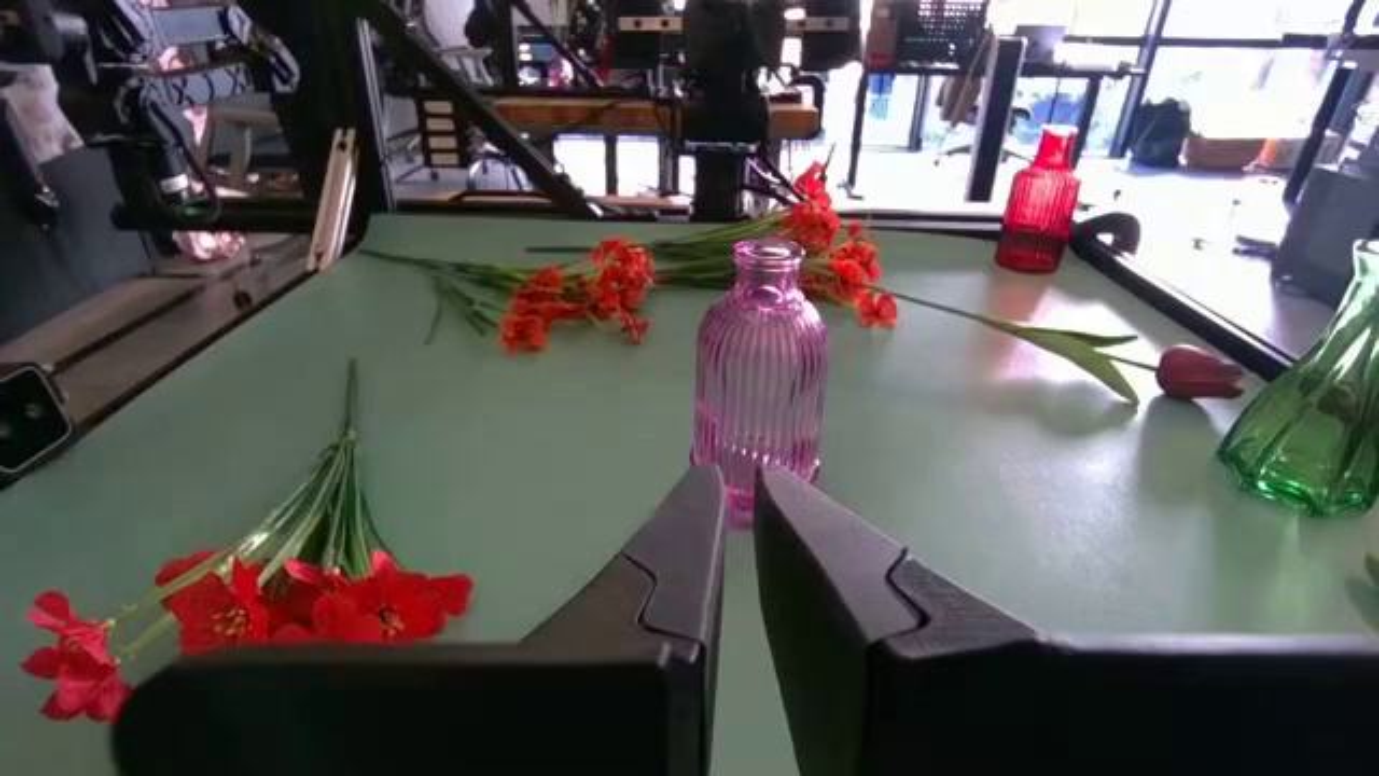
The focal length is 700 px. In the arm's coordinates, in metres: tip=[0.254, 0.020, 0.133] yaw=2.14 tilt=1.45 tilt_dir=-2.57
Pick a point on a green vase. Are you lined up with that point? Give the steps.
Green vase: pixel (1300, 449)
Where the gripper would land if lowered vertically: below the image
Error right in the image: about 0.292 m
Error up in the image: about 0.198 m
Image right, in the arm's axes = (cos(yaw), sin(yaw)) = (cos(2.14), sin(2.14)) = (-0.539, 0.842)
Image up, in the arm's axes = (-sin(yaw), cos(yaw)) = (-0.842, -0.539)
Move = error right * image right + error up * image up = 0.292 * (-0.539, 0.842) + 0.198 * (-0.842, -0.539) = (-0.324, 0.139) m
Target = tip + move = (0.254, 0.020) + (-0.324, 0.139) = (-0.070, 0.159) m
Length of the move = sqrt((-0.324)^2 + 0.139^2) = 0.353 m
Lined up (within 0.02 m)? 0.353 >= 0.02, so no
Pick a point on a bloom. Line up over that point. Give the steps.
Bloom: pixel (1194, 376)
Where the gripper would land if lowered vertically: below the image
Error right in the image: about 0.305 m
Error up in the image: about 0.294 m
Image right, in the arm's axes = (cos(yaw), sin(yaw)) = (cos(2.14), sin(2.14)) = (-0.539, 0.842)
Image up, in the arm's axes = (-sin(yaw), cos(yaw)) = (-0.842, -0.539)
Move = error right * image right + error up * image up = 0.305 * (-0.539, 0.842) + 0.294 * (-0.842, -0.539) = (-0.412, 0.098) m
Target = tip + move = (0.254, 0.020) + (-0.412, 0.098) = (-0.158, 0.118) m
Length of the move = sqrt((-0.412)^2 + 0.098^2) = 0.423 m
Lined up to begin with (within 0.02 m)? 0.423 >= 0.02, so no
